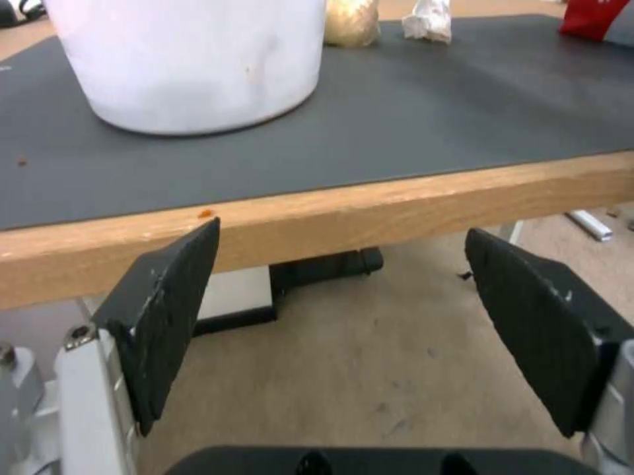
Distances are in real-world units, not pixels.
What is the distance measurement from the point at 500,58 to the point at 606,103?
12.0cm

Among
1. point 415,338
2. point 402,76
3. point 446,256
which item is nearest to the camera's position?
point 402,76

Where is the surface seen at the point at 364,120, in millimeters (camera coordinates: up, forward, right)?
(66, 236, 35)

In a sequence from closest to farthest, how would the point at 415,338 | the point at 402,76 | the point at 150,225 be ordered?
the point at 150,225
the point at 402,76
the point at 415,338

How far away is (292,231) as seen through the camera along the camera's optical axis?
0.167 metres

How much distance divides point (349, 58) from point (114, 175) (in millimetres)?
251

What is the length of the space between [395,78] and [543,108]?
12.2 cm

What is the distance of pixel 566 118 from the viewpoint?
0.240 metres

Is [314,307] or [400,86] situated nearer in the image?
[400,86]

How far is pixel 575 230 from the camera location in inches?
57.87

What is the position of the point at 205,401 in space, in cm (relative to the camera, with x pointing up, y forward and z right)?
(-35.1, 92.8, -32.1)

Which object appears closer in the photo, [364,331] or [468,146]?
[468,146]

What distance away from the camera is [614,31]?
15.46 inches

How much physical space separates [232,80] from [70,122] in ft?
0.432

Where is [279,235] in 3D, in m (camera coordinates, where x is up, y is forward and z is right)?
(0.002, 0.167, -0.019)

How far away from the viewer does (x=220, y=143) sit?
210mm

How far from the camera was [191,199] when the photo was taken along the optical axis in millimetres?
168

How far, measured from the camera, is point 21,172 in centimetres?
18.4

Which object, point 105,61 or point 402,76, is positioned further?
point 402,76

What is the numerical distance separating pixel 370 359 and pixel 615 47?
2.606ft

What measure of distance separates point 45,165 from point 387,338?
0.997 meters

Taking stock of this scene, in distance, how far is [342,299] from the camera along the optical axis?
117.4 centimetres

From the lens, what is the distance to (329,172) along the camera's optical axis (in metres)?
0.185
